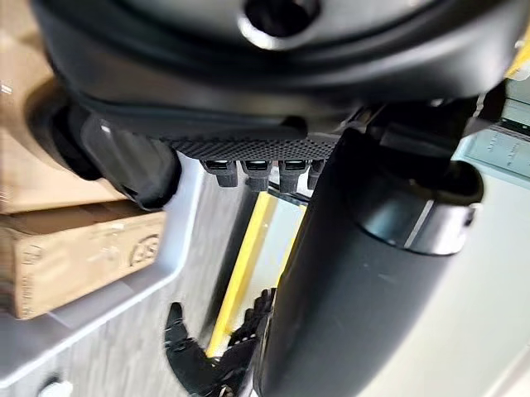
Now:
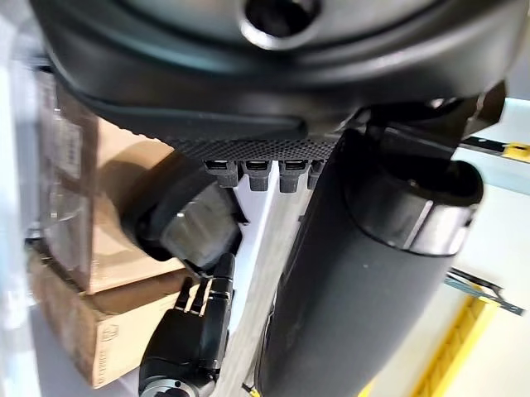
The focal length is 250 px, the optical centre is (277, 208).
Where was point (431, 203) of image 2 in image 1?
on the gripper
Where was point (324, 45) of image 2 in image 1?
on the gripper
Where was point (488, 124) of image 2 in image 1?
on the gripper
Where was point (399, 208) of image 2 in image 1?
on the gripper
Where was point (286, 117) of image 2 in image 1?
on the gripper
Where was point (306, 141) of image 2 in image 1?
on the gripper
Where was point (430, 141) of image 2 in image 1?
on the gripper
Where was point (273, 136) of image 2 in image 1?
on the gripper
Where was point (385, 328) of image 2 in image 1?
on the gripper
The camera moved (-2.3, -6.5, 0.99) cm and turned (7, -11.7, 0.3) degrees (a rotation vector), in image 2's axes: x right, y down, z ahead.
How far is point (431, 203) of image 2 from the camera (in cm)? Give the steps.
Match in image 1: it moves with the camera, so can't triangulate
Estimated depth ~ 4.8 cm
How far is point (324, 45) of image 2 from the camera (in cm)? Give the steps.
Match in image 1: it moves with the camera, so can't triangulate
Estimated depth ~ 3.7 cm
